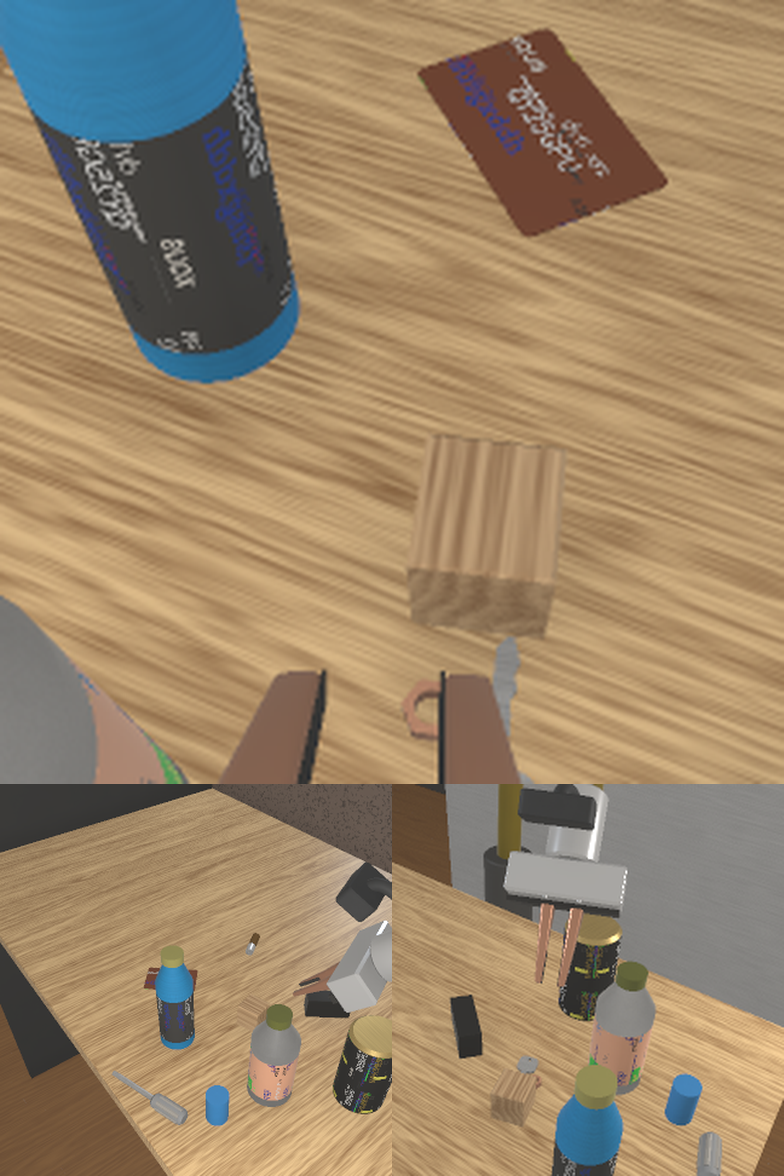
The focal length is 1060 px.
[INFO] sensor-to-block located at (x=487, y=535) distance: 24.0 centimeters.
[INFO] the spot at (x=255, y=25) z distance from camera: 39.8 centimeters.
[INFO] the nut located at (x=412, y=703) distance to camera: 25.4 centimeters.
